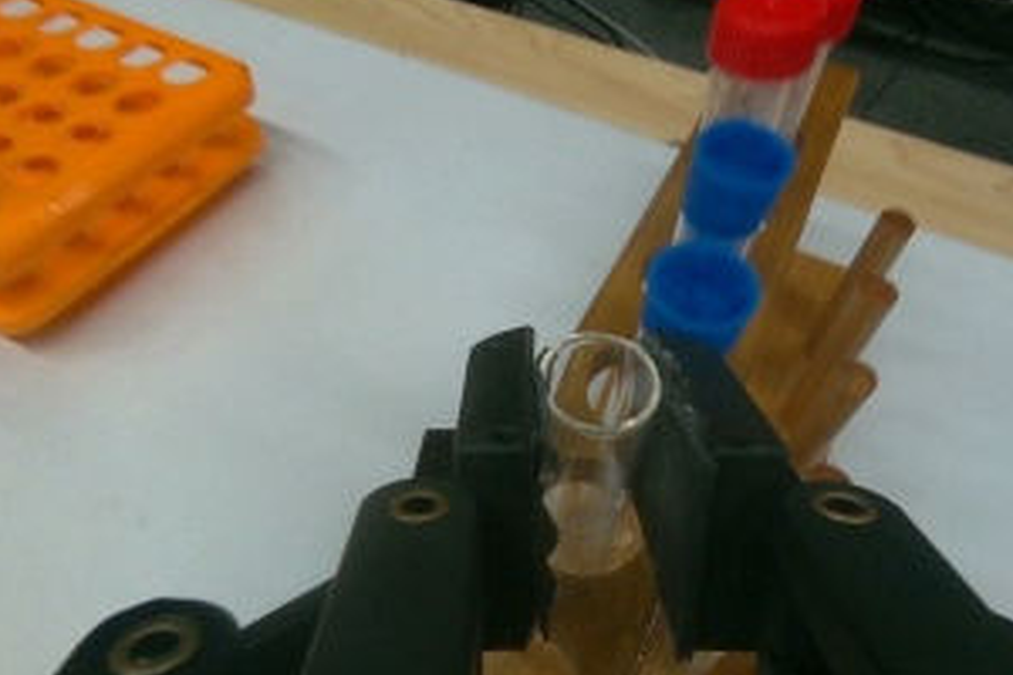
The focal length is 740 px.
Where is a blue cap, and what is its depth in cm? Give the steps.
Position in the image: (704, 285)
Opposite edges: (646, 276), (753, 306)
Apparent size = √((753 − 646)² + (306 − 276)²) = 111 px
Physical size ≈ 1.3 cm
Distance = focal length × physical size ÷ apparent size = 740 × 1.3 ÷ 111 = 8.7 cm
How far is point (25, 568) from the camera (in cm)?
20.0
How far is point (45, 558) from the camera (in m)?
0.20
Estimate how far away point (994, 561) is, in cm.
20.9
